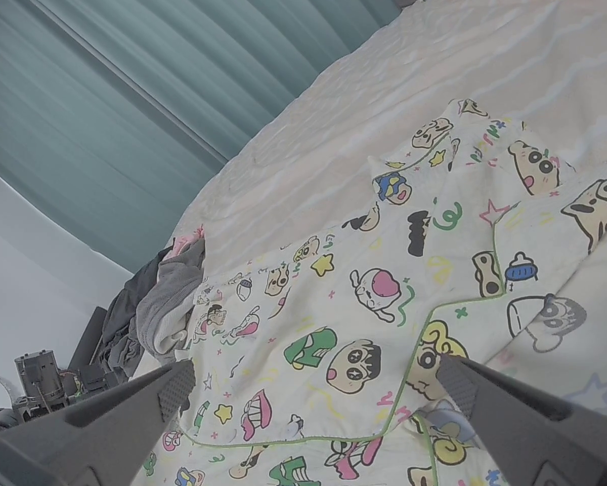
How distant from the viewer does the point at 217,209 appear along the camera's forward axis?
838 millimetres

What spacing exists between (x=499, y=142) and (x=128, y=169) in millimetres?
2067

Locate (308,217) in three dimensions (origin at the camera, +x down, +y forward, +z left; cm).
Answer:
(-3.5, 36.3, -0.7)

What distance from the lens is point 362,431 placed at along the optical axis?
0.473ft

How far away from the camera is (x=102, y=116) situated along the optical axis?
132.9cm

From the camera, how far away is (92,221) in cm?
190.5

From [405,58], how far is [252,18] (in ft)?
3.440

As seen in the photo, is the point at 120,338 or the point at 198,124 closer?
the point at 120,338

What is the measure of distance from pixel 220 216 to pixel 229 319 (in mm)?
453

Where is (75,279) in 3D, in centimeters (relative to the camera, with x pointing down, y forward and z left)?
(33.8, 187.4, 202.5)

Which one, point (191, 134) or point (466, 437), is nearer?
point (466, 437)

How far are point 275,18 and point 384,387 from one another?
1508 millimetres

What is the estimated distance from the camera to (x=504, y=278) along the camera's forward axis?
0.435ft

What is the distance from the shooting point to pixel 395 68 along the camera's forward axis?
46.5 cm

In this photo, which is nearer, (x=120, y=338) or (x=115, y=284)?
(x=120, y=338)

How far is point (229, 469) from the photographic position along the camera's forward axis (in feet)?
0.651

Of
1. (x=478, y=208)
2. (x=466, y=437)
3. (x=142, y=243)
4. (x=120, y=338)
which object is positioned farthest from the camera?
(x=142, y=243)

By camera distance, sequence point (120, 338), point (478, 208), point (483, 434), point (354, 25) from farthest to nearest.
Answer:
point (354, 25), point (120, 338), point (478, 208), point (483, 434)

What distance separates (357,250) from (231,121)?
57.57 inches

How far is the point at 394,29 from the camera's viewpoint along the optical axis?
68.6 cm

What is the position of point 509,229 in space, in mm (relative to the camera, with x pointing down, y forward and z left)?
(-8, 144, -135)

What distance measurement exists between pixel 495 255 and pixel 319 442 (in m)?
0.175

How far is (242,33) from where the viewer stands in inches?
42.77
